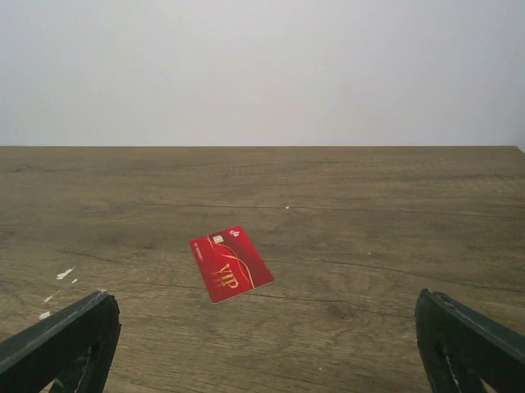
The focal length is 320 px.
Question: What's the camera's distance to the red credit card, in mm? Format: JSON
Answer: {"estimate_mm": 285}

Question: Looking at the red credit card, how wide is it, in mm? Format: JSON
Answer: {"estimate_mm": 53}

